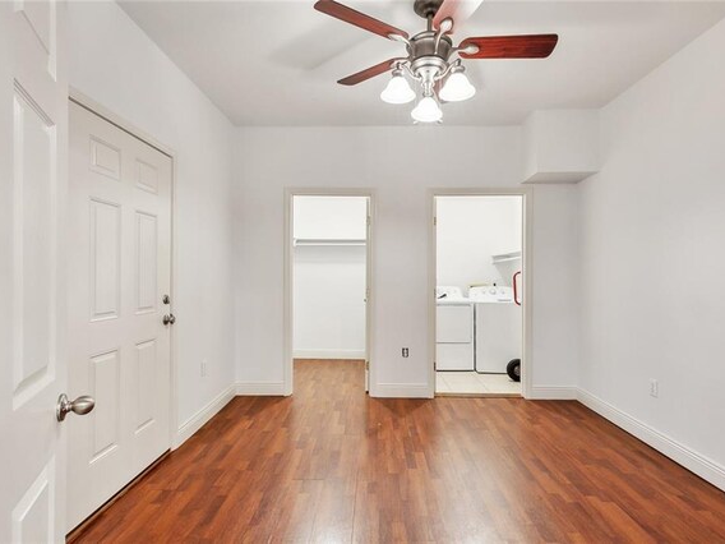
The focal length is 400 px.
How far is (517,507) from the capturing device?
206 cm

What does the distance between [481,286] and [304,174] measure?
3.01 meters

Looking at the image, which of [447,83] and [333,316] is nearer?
[447,83]

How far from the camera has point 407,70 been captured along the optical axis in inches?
88.5

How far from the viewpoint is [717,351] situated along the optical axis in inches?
89.8

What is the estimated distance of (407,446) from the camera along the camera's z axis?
9.14ft

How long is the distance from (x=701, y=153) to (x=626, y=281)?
105 centimetres

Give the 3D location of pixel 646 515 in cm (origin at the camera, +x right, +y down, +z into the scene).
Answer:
(142, 121, 200)

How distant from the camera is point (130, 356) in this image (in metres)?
2.25

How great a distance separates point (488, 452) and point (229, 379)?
93.4 inches

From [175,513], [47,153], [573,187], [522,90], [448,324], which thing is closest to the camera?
[47,153]

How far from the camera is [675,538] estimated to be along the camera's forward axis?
1827 millimetres

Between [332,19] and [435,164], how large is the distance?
1914mm

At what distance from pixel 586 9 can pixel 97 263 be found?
288cm

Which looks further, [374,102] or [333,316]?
[333,316]

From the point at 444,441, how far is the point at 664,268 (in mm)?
1910

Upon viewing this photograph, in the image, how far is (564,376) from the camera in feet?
12.7

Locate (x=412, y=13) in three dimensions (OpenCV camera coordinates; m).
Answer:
(0.27, -1.40, 2.17)

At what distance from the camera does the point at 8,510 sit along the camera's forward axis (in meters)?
0.61

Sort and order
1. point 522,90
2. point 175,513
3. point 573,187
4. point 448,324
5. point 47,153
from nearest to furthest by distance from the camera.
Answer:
point 47,153
point 175,513
point 522,90
point 573,187
point 448,324

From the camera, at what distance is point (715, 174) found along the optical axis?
7.55ft

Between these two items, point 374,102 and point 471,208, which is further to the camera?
point 471,208

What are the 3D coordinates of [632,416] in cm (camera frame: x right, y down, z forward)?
(205, 110, 303)
